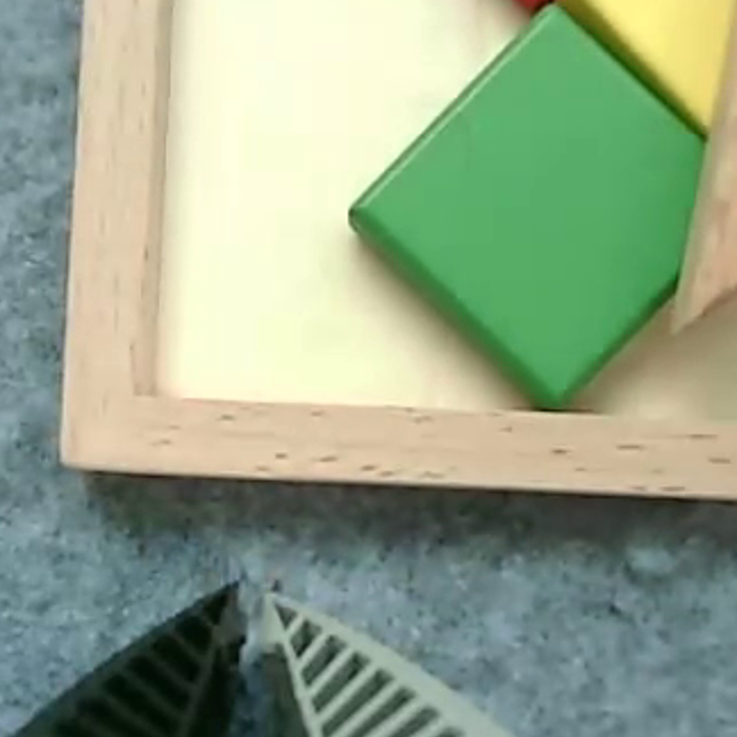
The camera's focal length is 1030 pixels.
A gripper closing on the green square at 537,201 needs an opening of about 1.4 in.
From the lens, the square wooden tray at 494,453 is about 4.8 in away.
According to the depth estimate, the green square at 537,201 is 4.7 in from the camera.
